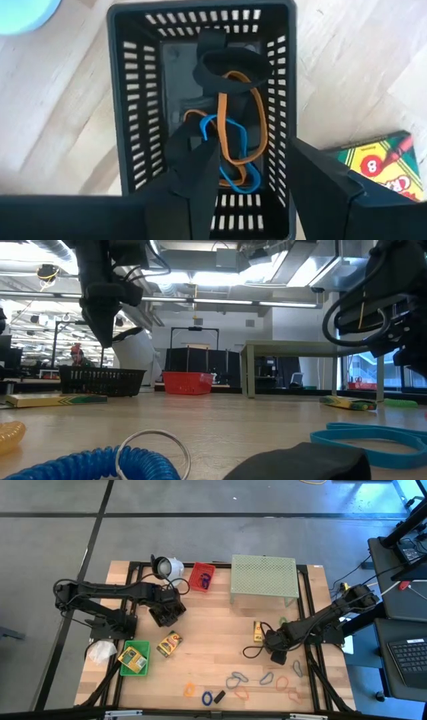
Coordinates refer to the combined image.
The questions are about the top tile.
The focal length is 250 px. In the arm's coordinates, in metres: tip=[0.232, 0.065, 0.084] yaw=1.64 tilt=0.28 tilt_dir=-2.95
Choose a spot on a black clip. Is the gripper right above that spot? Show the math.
Black clip: pixel (222, 60)
Where the gripper would land: (245, 120)
Error right in the picture ≈ -0.017 m
Error up in the picture ≈ 0.046 m
Picture right, in the arm's axes = (cos(yaw), sin(yaw)) = (cos(1.64), sin(1.64)) = (-0.069, 0.998)
Picture up, in the arm's axes = (-sin(yaw), cos(yaw)) = (-0.998, -0.069)
Move = error right * picture right + error up * picture up = -0.017 * (-0.069, 0.998) + 0.046 * (-0.998, -0.069) = (-0.045, -0.020) m
Goal = tip + move = (0.232, 0.065) + (-0.045, -0.020) = (0.187, 0.045) m
Distance to move = sqrt((-0.045)^2 + (-0.020)^2) = 0.049 m
Lined up (within 0.02 m)? 0.049 >= 0.02, so no
